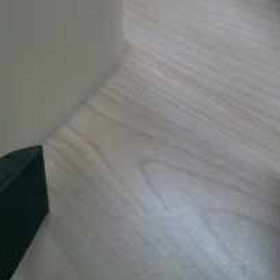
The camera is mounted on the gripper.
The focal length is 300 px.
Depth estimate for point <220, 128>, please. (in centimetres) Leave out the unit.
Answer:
11.9
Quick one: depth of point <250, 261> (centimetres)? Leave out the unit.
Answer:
9.4
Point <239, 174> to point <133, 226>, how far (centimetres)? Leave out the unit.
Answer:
4.3
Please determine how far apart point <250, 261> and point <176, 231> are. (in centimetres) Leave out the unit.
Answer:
2.6
